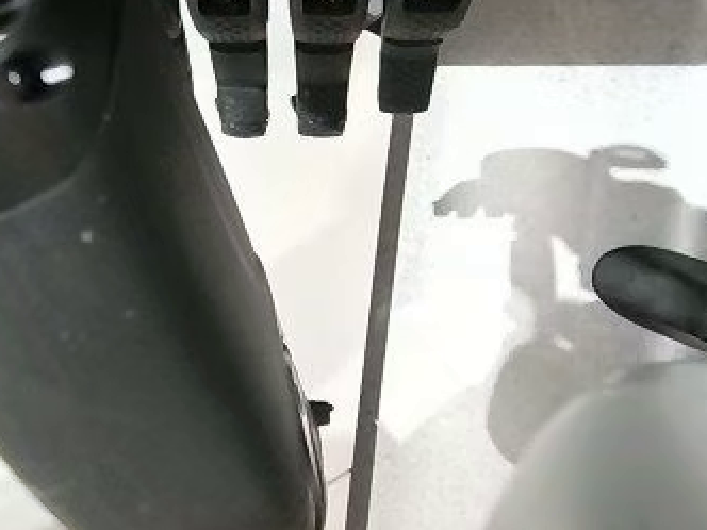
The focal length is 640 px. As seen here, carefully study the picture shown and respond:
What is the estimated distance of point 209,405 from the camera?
0.229 ft

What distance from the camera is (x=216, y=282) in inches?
2.59

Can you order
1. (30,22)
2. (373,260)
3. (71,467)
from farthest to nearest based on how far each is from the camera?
(373,260) > (71,467) > (30,22)

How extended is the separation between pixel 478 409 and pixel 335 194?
31.4 centimetres

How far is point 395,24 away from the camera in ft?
0.49

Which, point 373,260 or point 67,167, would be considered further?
point 373,260

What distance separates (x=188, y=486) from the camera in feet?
0.24

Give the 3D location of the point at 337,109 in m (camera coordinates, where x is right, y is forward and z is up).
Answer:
(-0.005, 0.185, 0.045)

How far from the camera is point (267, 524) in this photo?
8.5cm

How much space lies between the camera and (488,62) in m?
0.69

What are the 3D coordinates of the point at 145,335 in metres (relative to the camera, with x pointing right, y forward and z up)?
(-0.021, 0.061, -0.007)

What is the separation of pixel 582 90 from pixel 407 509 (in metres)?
0.49

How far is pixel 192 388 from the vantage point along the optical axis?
6.7 centimetres

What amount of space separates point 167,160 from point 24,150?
13 millimetres

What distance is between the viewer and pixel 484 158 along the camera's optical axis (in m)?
0.70

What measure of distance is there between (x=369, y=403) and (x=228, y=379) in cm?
60.5

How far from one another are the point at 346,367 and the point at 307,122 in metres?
0.45

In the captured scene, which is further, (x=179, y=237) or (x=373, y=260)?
(x=373, y=260)

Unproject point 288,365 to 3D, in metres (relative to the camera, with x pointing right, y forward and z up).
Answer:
(-0.010, 0.091, -0.014)

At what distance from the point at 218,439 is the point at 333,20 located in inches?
4.24

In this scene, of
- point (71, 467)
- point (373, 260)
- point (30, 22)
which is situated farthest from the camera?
point (373, 260)

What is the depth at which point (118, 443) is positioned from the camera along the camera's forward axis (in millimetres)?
67

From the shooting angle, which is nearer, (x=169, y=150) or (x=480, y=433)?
(x=169, y=150)
